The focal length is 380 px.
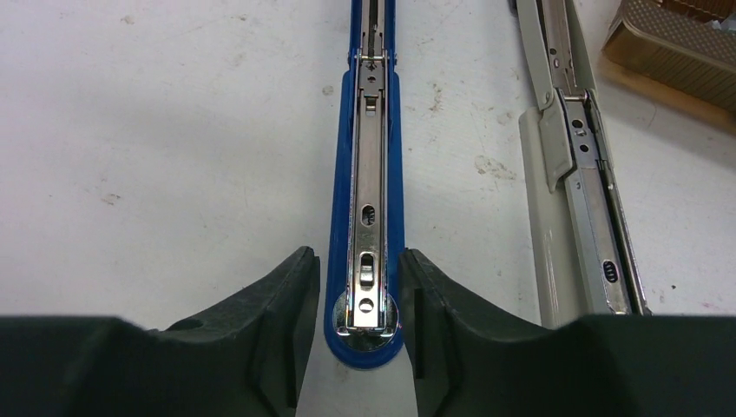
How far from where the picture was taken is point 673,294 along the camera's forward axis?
0.17 m

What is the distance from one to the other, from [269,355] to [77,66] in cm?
23.9

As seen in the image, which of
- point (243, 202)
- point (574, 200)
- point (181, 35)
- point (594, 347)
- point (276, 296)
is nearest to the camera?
point (594, 347)

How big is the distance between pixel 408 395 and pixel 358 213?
81 millimetres

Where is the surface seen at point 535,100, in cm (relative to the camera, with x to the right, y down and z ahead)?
(9.6, -6.1, 21.2)

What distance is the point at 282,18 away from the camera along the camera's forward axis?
233 mm

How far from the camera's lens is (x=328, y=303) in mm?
165

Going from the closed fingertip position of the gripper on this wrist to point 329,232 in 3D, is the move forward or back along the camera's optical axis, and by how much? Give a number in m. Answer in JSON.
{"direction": "forward", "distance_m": 0.036}

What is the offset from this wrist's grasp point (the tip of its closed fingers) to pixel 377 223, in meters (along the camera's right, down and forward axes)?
(0.008, -0.012, 0.009)

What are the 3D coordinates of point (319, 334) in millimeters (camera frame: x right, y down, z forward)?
(-20, 57, 169)

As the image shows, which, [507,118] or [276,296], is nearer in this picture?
[276,296]

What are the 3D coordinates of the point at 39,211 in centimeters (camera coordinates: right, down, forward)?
(-16.6, 0.2, 18.9)

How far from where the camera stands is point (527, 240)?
0.18 meters

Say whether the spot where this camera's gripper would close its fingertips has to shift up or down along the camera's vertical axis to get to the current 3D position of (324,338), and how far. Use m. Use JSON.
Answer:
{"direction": "down", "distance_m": 0.040}

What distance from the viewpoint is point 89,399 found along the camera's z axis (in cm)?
3.1

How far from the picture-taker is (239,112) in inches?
8.24

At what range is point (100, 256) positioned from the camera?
0.595ft

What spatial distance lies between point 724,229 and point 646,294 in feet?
0.19

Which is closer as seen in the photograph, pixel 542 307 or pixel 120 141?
pixel 542 307

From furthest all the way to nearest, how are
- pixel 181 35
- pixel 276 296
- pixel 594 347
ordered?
1. pixel 181 35
2. pixel 276 296
3. pixel 594 347

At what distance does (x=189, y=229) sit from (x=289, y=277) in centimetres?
10.3

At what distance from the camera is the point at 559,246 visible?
0.583 feet

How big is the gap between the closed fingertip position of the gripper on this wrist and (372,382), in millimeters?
59

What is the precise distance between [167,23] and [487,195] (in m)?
0.22

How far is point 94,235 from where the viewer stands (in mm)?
185

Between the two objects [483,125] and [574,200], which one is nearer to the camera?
[574,200]

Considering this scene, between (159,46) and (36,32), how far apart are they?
0.08 metres
